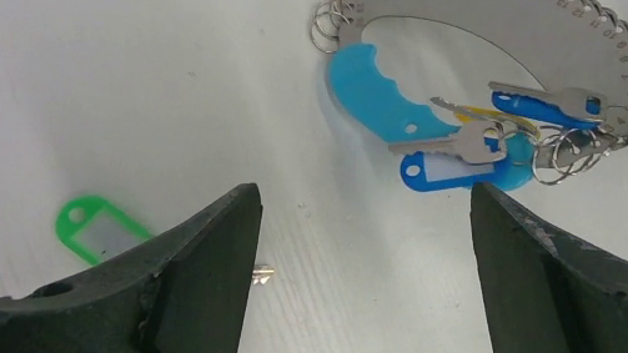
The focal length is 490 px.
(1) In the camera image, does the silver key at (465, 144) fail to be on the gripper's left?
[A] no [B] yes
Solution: B
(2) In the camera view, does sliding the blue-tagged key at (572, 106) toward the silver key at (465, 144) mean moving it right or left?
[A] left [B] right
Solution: A
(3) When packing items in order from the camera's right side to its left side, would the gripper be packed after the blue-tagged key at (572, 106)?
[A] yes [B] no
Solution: A
